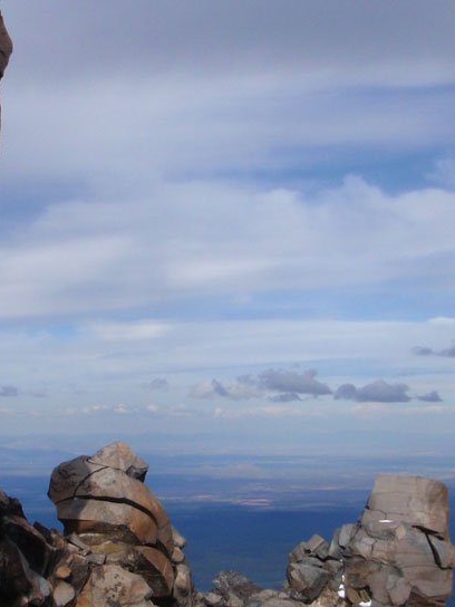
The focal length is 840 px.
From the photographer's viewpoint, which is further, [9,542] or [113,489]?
[113,489]

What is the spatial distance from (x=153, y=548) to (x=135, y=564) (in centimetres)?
84

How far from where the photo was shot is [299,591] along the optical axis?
2470cm

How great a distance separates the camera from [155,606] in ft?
68.4

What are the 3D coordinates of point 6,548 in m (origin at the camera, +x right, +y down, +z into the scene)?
(-4.74, 5.24, 17.89)

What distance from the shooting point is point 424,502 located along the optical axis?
25378mm

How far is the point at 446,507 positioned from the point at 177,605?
860 cm

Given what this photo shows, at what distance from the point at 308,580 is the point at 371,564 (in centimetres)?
191

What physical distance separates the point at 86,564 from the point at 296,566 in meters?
7.55

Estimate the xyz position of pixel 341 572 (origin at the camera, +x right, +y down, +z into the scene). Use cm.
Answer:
(338, 797, 2486)

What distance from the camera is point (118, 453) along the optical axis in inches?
887

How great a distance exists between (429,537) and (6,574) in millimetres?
13071

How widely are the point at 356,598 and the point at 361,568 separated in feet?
2.79

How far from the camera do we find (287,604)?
24.1 meters

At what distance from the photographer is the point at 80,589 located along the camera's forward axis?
64.2ft

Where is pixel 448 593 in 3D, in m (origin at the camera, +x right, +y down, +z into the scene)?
(6.41, 8.38, 24.38)

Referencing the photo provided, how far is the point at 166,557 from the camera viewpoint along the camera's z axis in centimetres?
2209

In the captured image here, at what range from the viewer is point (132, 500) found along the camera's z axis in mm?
21531

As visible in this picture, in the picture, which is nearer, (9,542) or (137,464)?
(9,542)

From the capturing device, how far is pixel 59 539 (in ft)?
67.1
